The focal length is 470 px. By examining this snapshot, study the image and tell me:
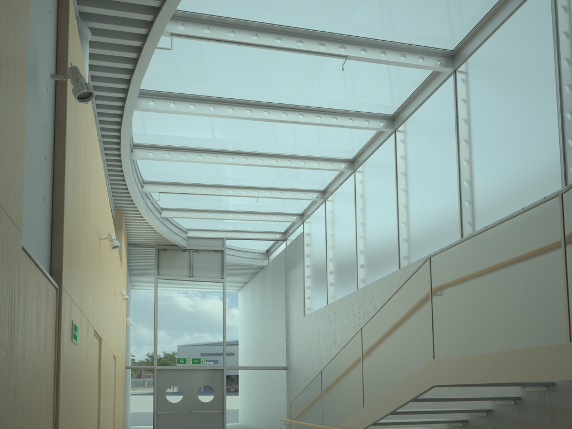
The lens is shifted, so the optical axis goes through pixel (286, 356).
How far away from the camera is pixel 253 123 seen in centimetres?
828

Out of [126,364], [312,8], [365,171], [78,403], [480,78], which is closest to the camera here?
[78,403]

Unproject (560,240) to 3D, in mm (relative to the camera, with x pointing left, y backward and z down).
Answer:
(-1825, -3154, -772)

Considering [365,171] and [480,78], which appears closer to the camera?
[480,78]

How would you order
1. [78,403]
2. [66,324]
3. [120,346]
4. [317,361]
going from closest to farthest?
[66,324]
[78,403]
[120,346]
[317,361]

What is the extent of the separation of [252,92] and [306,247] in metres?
5.91

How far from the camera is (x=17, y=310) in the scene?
199cm

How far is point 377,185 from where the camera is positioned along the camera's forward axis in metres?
9.05

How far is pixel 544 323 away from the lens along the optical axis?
3.27 metres

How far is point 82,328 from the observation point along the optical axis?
13.4ft

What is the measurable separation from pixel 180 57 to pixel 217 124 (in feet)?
6.03

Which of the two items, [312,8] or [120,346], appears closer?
[312,8]

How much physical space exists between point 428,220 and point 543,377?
15.6 feet

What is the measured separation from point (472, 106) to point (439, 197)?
1.24 m

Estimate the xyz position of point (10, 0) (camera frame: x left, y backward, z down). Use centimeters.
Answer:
(107, -184, -138)

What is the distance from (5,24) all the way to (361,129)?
7979 mm

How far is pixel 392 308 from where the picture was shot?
5.29 meters

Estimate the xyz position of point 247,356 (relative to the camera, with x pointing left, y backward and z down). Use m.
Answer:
(1.16, -14.33, -0.01)

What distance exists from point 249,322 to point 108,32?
9.54 m

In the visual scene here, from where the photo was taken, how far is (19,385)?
2.16m

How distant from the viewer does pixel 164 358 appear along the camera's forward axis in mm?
13630

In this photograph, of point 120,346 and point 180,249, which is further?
point 180,249

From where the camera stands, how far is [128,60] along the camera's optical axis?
5.75 m
